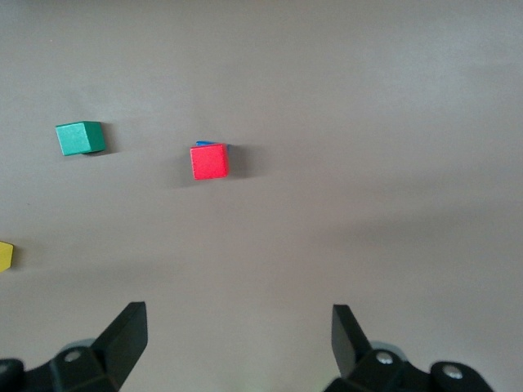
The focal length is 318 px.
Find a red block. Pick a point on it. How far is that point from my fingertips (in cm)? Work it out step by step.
Where the fingertips would meet: at (242, 312), depth ≈ 16.4 cm
Red block: at (209, 160), depth ≈ 47.9 cm
Ahead = object depth − fingertip depth = 47.9 − 16.4 = 31.5 cm
Right of the fingertips ≈ -7.1 cm
Down from the fingertips ≈ -11.5 cm
Total distance = √(ahead² + right² + down²) = √(31.5² + (-7.1)² + (-11.5)²) = 34.3 cm
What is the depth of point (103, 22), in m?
0.521
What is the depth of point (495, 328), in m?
0.637
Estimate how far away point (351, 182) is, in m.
0.575
